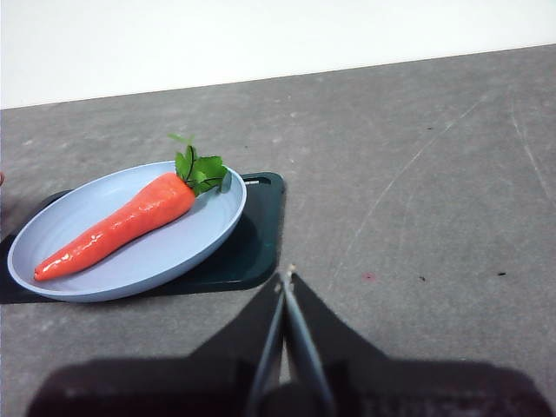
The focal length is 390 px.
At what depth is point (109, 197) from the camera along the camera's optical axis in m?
0.399

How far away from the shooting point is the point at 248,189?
40.1 cm

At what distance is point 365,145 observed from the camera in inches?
17.91

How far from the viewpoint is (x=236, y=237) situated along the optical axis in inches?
13.22

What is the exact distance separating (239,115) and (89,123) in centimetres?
26.2

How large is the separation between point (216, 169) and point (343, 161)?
0.144 meters

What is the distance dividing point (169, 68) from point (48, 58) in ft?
0.752

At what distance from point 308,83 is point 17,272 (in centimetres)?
51.6

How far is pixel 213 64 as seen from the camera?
0.721 m

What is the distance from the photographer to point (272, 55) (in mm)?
705

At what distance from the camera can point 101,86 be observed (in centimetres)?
75.9

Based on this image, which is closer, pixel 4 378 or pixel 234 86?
pixel 4 378

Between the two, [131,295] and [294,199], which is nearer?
[131,295]

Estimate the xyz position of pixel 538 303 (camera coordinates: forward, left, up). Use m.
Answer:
(0.246, -0.159, -0.060)

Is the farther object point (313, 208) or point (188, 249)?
point (313, 208)

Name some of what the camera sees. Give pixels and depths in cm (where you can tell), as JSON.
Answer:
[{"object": "smooth blue plate", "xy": [187, 248]}, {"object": "flat dark tray", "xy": [253, 248], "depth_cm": 32.0}]

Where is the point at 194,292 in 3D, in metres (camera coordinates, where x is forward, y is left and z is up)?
(0.296, 0.068, -0.064)

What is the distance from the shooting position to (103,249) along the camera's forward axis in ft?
1.042
